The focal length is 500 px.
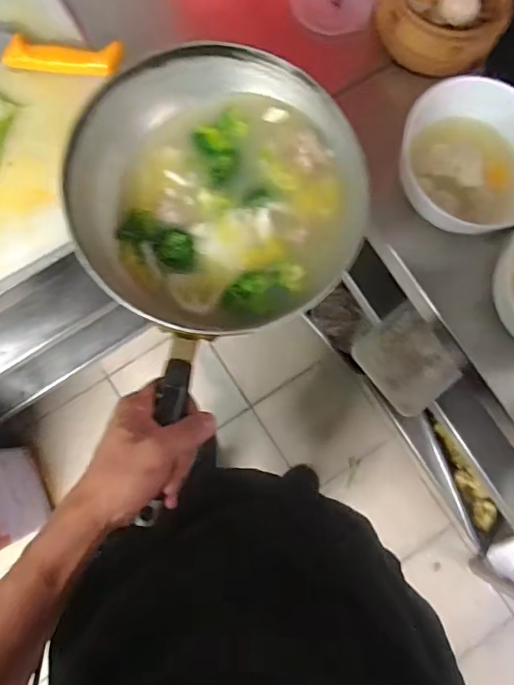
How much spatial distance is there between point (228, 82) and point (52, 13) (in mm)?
296

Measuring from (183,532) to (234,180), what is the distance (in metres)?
0.355

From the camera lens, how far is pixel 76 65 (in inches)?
24.62

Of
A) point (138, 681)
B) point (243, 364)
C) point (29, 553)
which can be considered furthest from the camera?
point (243, 364)

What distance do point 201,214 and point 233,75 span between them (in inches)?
5.63

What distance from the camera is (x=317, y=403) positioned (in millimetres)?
1458

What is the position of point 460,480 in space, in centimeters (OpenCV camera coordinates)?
(49.6, 33.8, 119.8)

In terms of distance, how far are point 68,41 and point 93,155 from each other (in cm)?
27.4

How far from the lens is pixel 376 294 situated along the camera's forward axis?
0.925 m

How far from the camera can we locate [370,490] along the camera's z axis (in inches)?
56.64

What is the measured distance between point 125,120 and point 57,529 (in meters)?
0.376

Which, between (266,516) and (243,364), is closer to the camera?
(266,516)

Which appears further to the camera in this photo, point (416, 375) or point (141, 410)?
point (416, 375)

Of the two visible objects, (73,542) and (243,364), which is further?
(243,364)

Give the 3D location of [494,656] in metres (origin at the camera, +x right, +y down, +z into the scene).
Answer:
(0.632, 0.836, 1.297)

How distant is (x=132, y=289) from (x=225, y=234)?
0.368ft

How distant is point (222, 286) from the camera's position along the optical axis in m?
0.505

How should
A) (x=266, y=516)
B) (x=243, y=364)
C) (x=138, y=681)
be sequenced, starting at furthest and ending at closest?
(x=243, y=364)
(x=266, y=516)
(x=138, y=681)

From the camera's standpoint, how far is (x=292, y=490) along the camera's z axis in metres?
0.497

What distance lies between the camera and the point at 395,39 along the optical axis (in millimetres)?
643

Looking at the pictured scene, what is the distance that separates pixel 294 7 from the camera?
677mm

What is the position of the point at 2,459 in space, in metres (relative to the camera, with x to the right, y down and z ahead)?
(-0.618, 0.286, 1.216)

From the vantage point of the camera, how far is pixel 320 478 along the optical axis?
1454 millimetres
